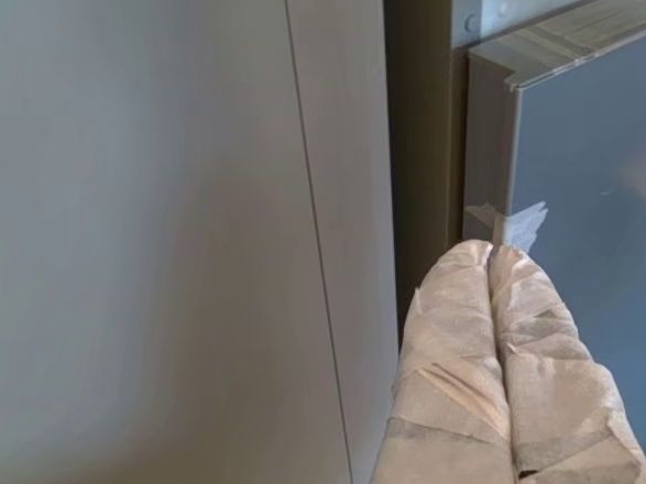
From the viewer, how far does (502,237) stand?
1.616 ft

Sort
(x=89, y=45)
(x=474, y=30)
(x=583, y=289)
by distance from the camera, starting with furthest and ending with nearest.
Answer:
1. (x=583, y=289)
2. (x=474, y=30)
3. (x=89, y=45)

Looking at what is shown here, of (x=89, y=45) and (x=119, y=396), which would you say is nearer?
(x=89, y=45)

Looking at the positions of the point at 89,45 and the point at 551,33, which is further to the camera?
the point at 551,33

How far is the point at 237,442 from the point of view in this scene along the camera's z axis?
564 millimetres

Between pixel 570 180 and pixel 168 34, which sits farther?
pixel 570 180

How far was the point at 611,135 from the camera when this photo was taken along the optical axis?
506 millimetres

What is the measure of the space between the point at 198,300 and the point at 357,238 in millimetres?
125

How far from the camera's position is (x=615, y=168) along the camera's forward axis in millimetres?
532

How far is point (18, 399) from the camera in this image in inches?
16.90

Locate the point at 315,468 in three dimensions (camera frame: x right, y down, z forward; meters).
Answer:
(-0.008, 0.205, 0.648)

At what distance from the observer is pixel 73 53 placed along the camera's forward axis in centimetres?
34.9

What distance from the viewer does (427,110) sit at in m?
0.505

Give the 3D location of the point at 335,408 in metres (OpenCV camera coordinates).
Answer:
(0.010, 0.144, 0.620)

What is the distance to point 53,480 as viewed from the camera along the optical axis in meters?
0.474

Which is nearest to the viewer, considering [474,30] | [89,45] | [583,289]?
[89,45]

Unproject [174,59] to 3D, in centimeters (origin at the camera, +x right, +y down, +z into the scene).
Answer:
(-7.2, -8.9, 38.0)

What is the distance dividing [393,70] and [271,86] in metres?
0.122

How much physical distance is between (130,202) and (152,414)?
0.164m

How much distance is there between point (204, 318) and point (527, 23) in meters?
0.294

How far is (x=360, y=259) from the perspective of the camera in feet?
1.777

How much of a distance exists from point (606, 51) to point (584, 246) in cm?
17.1

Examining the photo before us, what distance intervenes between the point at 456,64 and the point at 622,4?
0.137 metres
